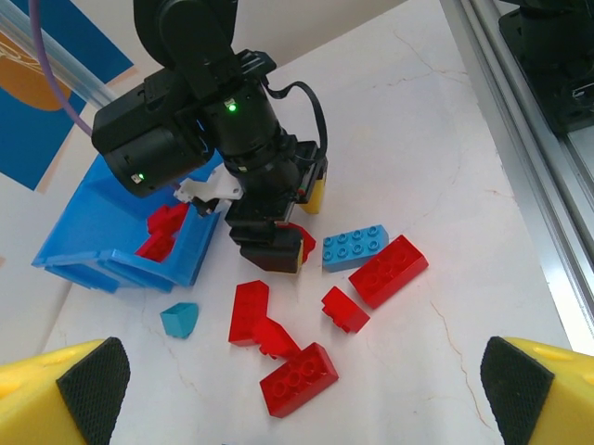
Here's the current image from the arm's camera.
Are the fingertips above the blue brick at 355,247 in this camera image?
no

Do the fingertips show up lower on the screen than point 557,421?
no

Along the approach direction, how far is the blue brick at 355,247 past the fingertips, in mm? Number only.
239

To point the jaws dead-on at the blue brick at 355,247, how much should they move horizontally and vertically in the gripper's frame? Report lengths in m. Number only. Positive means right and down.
[+0.052, +0.103]

